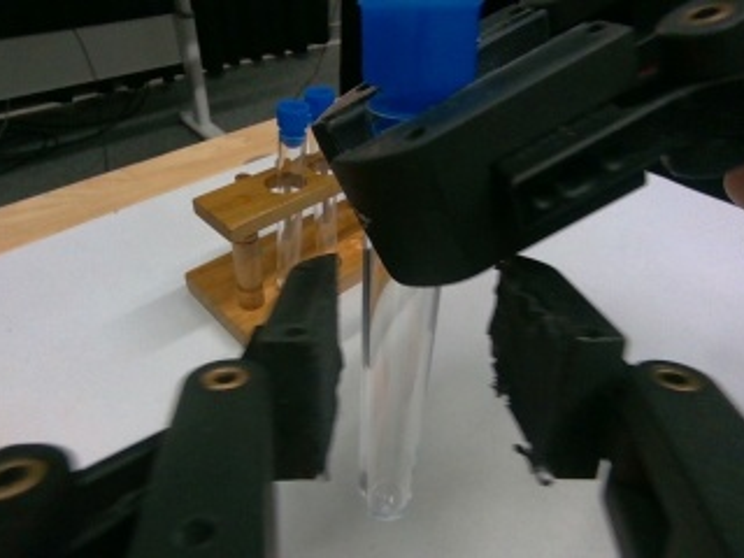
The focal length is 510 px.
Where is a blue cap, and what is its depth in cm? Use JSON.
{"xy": [417, 31], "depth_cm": 6.1}
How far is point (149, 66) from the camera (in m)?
1.647
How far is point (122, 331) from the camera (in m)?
0.298
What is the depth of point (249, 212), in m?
0.250
